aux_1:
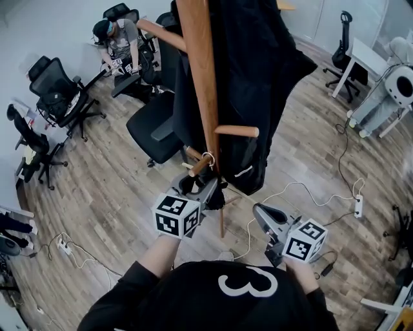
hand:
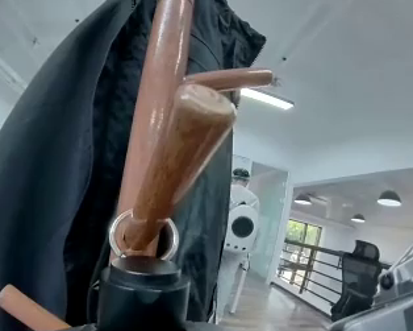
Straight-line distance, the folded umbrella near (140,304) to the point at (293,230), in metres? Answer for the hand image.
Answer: 5.26 m
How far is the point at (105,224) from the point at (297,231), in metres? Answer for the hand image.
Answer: 5.22 m
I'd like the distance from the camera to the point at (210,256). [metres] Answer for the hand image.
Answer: 0.15 m
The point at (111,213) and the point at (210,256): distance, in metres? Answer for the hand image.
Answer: 0.09 m
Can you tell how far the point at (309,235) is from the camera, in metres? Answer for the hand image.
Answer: 4.47 m
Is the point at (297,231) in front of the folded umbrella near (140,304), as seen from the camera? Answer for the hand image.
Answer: Nope
